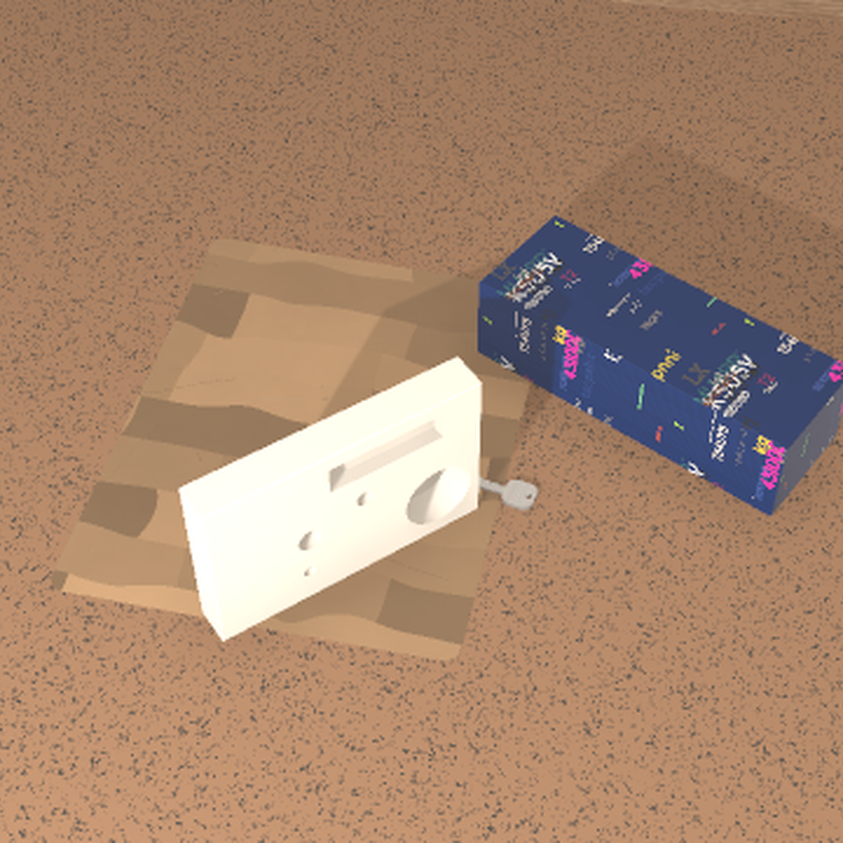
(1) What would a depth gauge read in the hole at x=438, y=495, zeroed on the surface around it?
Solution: 0.9 inches
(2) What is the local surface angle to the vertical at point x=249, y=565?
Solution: 0 deg
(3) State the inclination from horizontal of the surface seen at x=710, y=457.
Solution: 90 deg
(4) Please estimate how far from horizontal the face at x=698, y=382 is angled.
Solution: 1 deg
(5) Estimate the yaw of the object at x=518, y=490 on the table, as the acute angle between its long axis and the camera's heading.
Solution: 67 deg
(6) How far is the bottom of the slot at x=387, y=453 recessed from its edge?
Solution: 0.4 inches
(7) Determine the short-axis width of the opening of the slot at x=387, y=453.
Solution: 0.8 inches
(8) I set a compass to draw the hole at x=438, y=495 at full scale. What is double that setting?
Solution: 1.9 inches
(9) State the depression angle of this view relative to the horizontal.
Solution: 48 deg
